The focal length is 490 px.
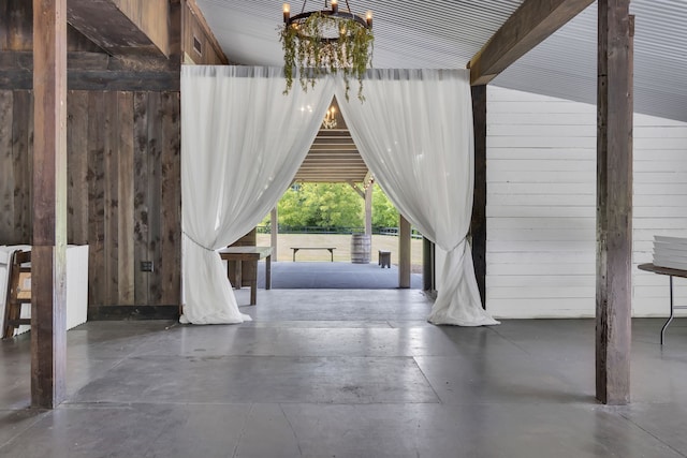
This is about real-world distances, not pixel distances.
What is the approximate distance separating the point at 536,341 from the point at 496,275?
1.16 meters

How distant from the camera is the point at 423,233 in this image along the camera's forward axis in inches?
213

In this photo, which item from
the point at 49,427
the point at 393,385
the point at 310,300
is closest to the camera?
the point at 49,427

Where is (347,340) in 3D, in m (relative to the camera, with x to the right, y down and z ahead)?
(0.04, 1.05, 4.60)

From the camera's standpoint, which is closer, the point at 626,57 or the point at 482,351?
the point at 626,57

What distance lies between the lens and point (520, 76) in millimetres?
5246

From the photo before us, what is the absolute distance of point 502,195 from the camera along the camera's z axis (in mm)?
5641

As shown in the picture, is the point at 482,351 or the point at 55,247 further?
the point at 482,351

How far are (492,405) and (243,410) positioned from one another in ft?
4.91

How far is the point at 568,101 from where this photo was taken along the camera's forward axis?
18.4ft

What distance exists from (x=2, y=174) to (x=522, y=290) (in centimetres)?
591

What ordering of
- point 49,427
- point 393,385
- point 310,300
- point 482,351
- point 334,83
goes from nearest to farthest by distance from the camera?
1. point 49,427
2. point 393,385
3. point 482,351
4. point 334,83
5. point 310,300

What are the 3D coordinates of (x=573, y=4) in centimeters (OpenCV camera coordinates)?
(157, -153, 334)

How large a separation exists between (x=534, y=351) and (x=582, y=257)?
1.90 m

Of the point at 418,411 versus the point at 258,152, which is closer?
the point at 418,411

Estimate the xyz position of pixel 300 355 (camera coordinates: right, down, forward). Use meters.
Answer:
(-0.36, 1.05, 4.09)

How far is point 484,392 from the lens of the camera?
3230 millimetres

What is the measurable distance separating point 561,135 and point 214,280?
4.24 metres

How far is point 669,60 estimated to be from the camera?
415cm

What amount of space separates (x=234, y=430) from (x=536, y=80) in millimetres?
4590

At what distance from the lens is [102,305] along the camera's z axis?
5422mm

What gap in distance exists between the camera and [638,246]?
18.9 ft

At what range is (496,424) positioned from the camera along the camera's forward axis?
2.71 m
